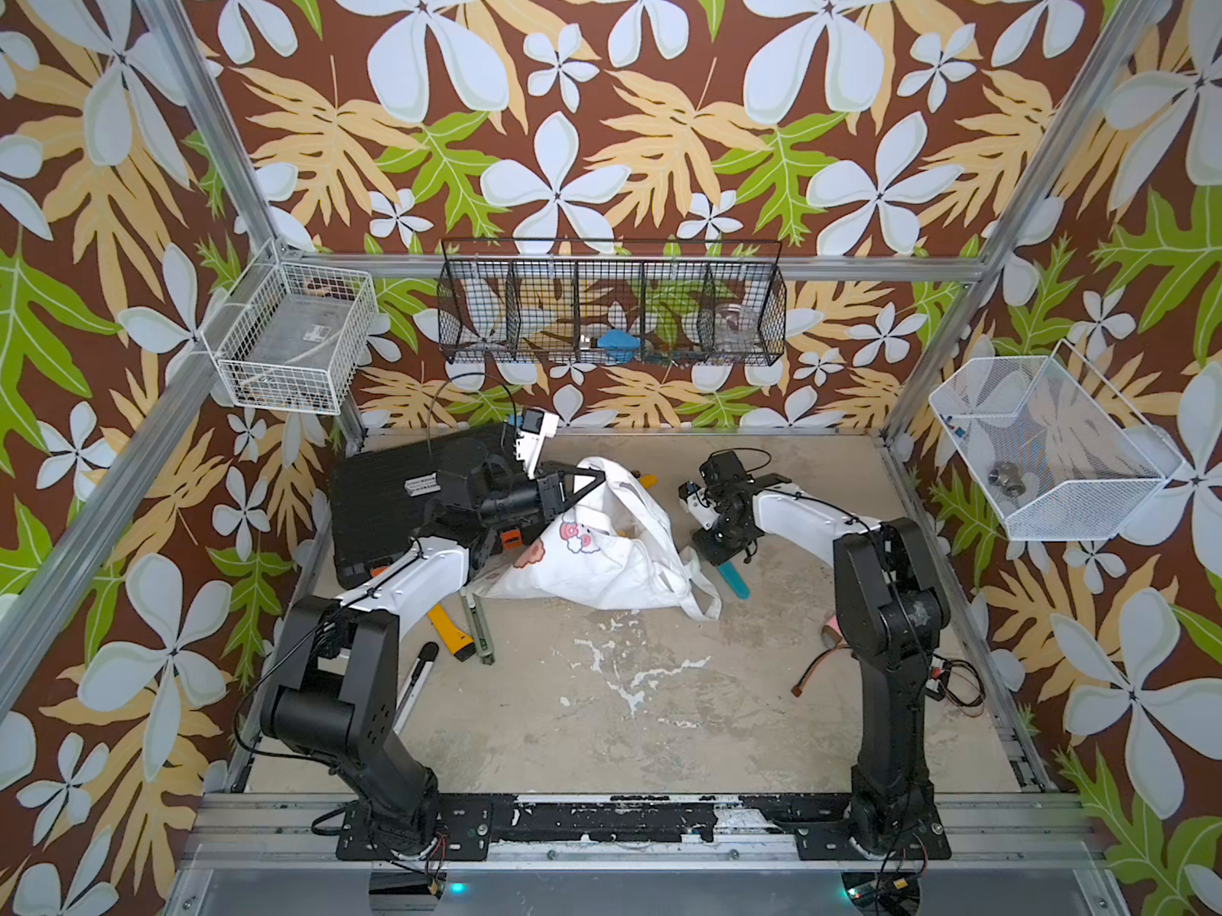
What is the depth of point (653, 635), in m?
0.94
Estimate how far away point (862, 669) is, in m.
0.60
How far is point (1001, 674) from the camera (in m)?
0.94
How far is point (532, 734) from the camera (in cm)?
84.1
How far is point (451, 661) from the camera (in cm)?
90.4
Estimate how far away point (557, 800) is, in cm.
78.9
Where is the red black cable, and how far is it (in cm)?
(817, 660), 91.0 cm
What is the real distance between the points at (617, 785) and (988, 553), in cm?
74.0
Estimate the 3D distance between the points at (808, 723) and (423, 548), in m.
0.63
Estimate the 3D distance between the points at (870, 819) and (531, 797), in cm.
43.8
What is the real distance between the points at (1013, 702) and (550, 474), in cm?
85.3
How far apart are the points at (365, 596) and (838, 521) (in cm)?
50.2
